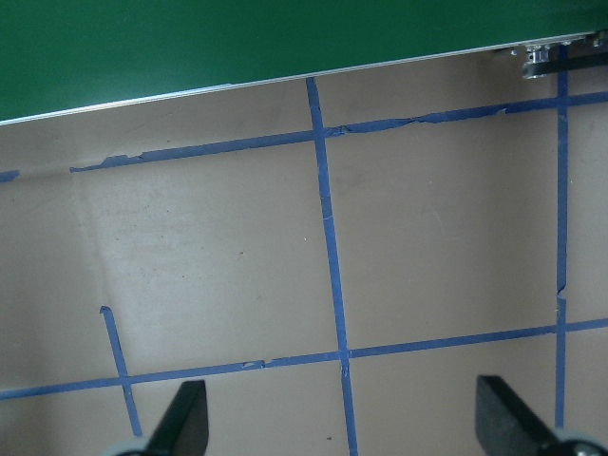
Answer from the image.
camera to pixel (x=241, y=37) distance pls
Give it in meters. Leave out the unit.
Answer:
0.345
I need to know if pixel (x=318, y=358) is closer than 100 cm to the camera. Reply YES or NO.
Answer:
YES.
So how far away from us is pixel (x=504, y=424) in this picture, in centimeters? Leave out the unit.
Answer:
12.4
